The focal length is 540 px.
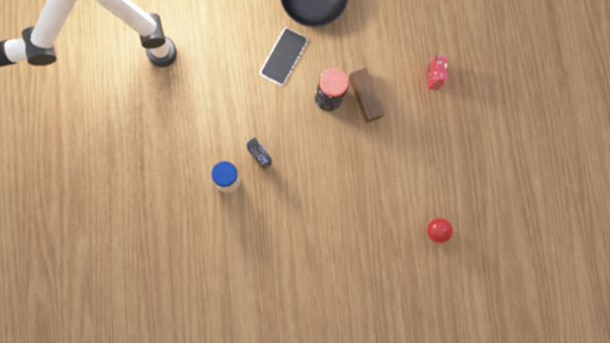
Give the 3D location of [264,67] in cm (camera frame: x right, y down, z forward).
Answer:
(-11.3, -29.1, 152.1)

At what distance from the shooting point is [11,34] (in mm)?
1501

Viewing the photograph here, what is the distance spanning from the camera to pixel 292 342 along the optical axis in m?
1.413

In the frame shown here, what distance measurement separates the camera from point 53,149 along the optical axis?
1.456 m

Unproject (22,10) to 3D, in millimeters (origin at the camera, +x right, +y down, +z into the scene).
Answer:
(-802, -457, 1514)

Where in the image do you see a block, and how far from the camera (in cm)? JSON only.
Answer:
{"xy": [366, 95], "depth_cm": 148.9}

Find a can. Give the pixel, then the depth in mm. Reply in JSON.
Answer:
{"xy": [226, 177], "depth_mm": 1351}

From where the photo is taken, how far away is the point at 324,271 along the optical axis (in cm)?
144.8

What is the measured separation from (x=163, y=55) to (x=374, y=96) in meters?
0.584

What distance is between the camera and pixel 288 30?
5.062 ft

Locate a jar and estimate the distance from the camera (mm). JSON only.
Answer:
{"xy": [331, 89], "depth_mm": 1377}

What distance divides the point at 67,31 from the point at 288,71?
25.08 inches

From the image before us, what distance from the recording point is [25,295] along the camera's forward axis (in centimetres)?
138.9

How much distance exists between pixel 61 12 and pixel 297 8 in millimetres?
679

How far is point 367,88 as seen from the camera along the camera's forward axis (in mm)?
1492

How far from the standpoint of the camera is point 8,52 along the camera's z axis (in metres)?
1.188
